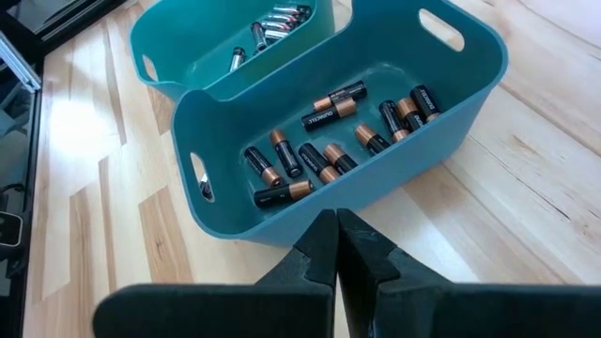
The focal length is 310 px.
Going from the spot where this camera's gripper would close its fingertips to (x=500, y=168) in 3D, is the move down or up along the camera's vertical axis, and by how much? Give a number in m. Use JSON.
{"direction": "up", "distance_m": 0.020}

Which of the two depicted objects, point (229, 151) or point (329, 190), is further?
point (229, 151)

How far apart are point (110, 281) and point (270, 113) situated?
215 mm

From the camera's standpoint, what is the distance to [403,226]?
21.7 centimetres

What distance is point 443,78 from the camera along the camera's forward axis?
0.229 metres

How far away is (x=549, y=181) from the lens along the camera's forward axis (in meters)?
0.199

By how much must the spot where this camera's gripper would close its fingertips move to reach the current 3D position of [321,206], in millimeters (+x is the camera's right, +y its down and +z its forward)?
(0, 1, 66)

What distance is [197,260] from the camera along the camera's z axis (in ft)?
0.852

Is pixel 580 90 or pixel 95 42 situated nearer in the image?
pixel 580 90

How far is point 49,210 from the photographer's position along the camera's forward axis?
1.180ft

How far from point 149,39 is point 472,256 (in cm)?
37.7

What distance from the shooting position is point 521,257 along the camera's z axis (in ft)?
0.604

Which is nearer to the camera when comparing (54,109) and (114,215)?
(114,215)

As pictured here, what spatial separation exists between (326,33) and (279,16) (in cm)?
9.7

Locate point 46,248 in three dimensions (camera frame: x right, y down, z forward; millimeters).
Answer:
(-280, 84, 330)

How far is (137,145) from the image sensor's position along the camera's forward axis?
36.3cm

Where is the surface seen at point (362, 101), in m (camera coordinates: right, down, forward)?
(0.054, -0.063, 0.276)

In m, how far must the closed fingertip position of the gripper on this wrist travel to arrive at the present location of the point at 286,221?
0.064

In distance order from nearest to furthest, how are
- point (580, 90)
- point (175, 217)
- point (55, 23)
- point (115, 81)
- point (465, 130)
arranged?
point (465, 130) → point (580, 90) → point (175, 217) → point (115, 81) → point (55, 23)

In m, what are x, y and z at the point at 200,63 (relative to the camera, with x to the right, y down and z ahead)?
(-0.132, -0.139, 0.392)

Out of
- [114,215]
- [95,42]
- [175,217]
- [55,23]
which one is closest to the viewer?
[175,217]

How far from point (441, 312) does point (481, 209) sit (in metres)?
0.197

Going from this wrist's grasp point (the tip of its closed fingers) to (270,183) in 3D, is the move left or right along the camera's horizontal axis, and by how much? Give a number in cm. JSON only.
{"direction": "left", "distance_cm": 3.7}

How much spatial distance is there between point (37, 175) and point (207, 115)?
0.315 metres

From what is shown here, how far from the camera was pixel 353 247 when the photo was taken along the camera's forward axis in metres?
0.077

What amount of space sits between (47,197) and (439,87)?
454 millimetres

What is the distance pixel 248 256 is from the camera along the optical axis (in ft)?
0.806
